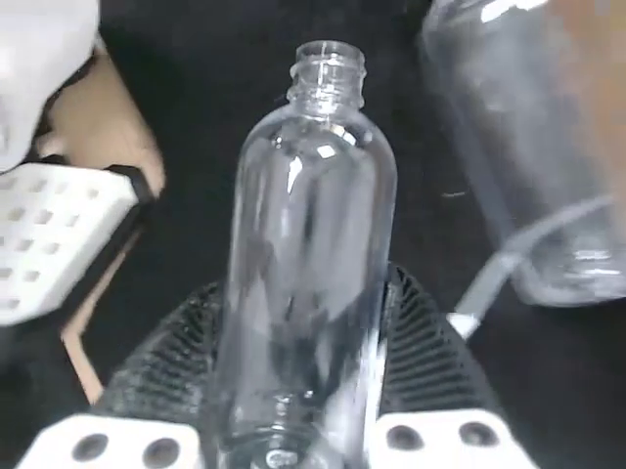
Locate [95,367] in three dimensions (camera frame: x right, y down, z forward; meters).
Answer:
(-0.072, 0.047, 0.152)

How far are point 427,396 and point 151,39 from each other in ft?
0.462

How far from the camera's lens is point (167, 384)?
0.363 feet

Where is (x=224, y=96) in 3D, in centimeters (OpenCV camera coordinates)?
(-2.8, -4.6, 15.2)

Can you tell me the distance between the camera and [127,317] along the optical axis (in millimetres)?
153

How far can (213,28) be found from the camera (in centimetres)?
15.2

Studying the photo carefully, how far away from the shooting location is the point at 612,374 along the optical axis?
5.86 inches

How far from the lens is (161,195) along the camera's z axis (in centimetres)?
15.2

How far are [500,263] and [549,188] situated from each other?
0.030 m

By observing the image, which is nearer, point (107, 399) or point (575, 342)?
point (107, 399)

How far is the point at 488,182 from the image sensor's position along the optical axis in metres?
0.149

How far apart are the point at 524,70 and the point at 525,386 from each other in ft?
0.343

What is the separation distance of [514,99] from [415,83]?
0.033 meters

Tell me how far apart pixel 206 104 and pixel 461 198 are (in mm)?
92

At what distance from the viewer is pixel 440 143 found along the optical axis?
150 mm

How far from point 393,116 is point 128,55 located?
0.093m

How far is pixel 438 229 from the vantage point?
5.90 inches

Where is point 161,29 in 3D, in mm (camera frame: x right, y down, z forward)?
(-50, -68, 152)

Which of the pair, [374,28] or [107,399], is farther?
[374,28]

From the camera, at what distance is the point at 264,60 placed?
152 mm
